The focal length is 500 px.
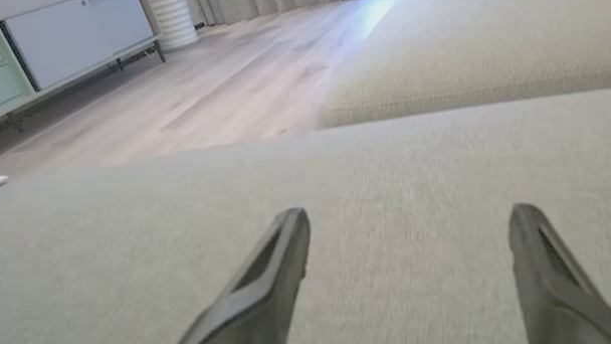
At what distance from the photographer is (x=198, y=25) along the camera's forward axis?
4.20m

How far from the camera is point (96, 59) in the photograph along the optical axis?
277.9cm

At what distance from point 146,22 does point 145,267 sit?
3.08m

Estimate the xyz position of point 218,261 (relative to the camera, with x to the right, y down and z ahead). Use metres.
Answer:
(-0.051, 0.054, 0.314)

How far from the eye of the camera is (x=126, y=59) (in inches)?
136.80

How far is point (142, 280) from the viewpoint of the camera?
0.33 meters

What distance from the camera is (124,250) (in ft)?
1.20

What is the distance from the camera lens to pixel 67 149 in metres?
2.13

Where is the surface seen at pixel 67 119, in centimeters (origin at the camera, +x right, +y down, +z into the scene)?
(-109.8, -24.6, 257.4)

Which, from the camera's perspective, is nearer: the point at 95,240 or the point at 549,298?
the point at 549,298

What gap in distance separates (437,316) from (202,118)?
1864mm

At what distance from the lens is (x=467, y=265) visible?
24.2 centimetres

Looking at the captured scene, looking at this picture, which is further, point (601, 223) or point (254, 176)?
point (254, 176)

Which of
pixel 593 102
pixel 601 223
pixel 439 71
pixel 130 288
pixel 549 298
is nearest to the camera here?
pixel 549 298

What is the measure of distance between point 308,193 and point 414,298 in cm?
13.8

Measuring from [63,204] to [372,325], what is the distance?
0.36 metres

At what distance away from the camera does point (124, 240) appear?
380mm

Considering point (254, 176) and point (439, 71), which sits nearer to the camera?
point (254, 176)

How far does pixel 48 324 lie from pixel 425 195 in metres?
0.24

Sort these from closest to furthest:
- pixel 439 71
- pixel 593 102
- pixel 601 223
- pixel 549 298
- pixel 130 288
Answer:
1. pixel 549 298
2. pixel 601 223
3. pixel 130 288
4. pixel 593 102
5. pixel 439 71

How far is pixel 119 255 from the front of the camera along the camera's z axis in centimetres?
36.3

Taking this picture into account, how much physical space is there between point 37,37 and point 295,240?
272.7 cm

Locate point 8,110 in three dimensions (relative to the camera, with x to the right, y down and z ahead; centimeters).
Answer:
(-122.2, -25.6, 232.0)
